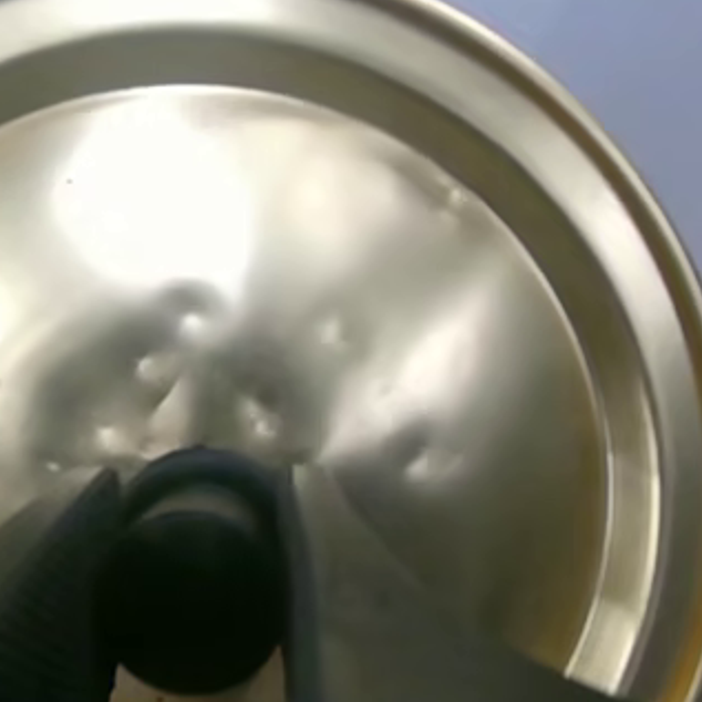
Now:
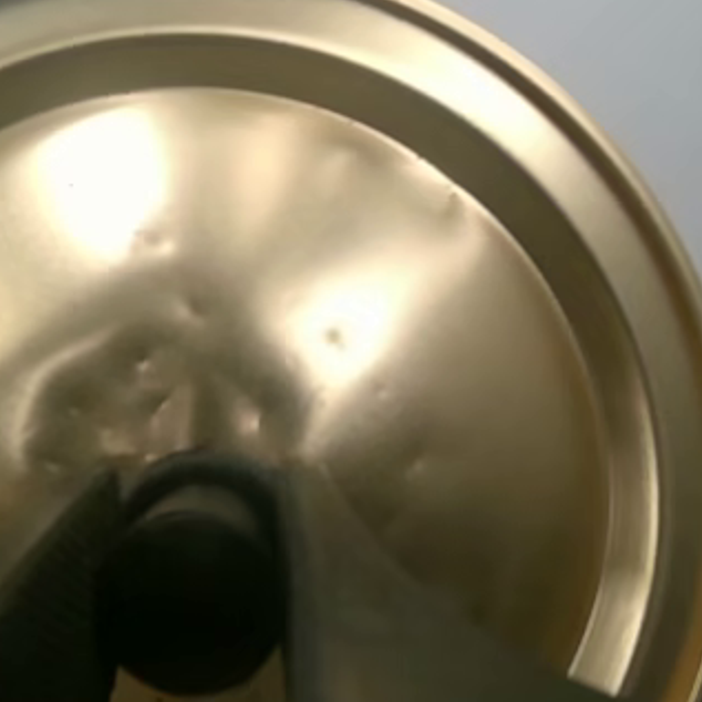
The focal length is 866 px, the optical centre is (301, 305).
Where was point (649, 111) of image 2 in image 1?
out of view
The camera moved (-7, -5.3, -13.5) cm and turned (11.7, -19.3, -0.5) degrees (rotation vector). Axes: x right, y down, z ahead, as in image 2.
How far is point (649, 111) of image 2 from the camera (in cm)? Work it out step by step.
In image 1: out of view, so can't triangulate
Depth by eye ≈ 45.0 cm
